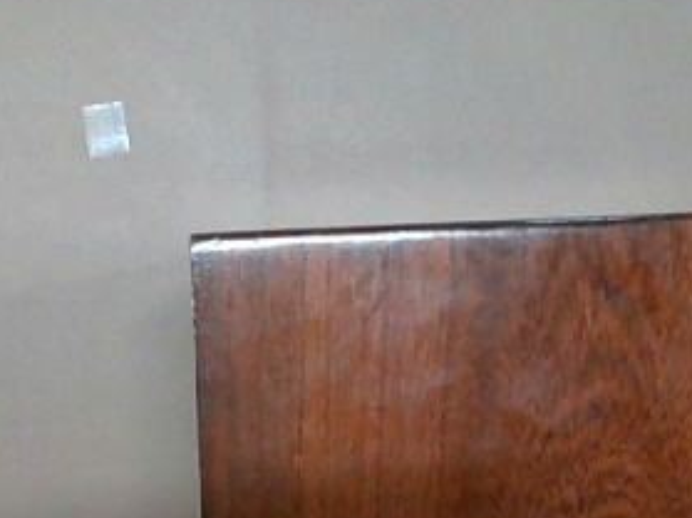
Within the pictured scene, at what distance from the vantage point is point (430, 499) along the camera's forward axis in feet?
1.181

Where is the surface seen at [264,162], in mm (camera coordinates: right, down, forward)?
(-49, -55, 566)

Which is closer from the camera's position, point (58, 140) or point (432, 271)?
point (432, 271)

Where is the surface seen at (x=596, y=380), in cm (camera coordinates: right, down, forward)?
(9.1, 4.5, 36.8)

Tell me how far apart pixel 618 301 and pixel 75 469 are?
1.087 ft

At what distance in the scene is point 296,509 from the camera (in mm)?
355

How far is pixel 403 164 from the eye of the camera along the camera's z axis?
575mm

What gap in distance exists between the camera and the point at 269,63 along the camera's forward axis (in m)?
0.568

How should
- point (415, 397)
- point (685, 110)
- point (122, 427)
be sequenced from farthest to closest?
1. point (685, 110)
2. point (122, 427)
3. point (415, 397)

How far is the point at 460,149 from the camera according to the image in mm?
579

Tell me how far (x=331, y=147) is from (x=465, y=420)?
9.76 inches

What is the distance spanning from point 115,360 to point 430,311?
0.836 feet

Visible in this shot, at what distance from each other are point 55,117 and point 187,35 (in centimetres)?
8.9

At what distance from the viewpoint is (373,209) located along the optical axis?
1.877 feet

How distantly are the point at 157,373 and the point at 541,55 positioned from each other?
0.286 meters

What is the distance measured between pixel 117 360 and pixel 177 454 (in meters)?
0.066

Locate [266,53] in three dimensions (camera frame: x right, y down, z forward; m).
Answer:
(-0.047, -0.117, 0.568)

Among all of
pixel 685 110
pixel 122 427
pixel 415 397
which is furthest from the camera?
pixel 685 110

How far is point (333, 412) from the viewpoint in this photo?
357 mm

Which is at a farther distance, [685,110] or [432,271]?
[685,110]

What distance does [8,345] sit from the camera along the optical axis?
54.5 centimetres

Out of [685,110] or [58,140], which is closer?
[58,140]

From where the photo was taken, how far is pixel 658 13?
594 millimetres
